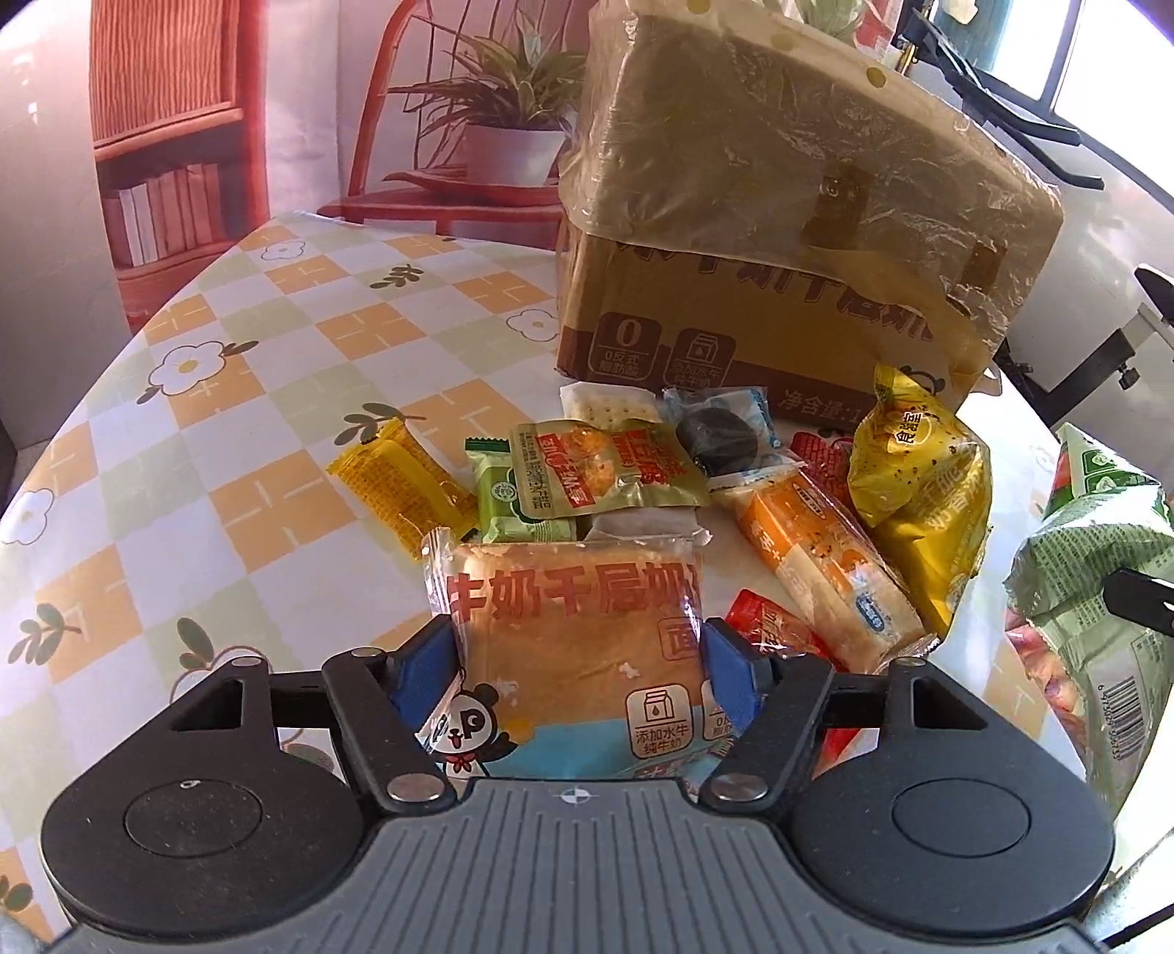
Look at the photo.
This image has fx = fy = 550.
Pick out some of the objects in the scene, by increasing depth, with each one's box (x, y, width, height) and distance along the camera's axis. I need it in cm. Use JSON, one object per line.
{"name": "orange snack package", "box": [711, 466, 225, 207], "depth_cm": 20.9}
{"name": "green snack packet", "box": [465, 438, 112, 105], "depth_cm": 22.3}
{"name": "yellow snack packet", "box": [848, 365, 144, 272], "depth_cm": 22.7}
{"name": "yellow snack packet", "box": [327, 419, 151, 141], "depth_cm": 22.9}
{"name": "gold snack packet", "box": [509, 419, 200, 101], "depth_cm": 24.3}
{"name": "clear blue snack packet", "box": [663, 387, 128, 91], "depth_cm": 28.1}
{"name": "brown cardboard box", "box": [557, 227, 408, 202], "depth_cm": 28.6}
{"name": "red snack packet", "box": [790, 431, 66, 83], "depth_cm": 30.3}
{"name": "potted plant", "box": [394, 12, 192, 174], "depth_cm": 55.7}

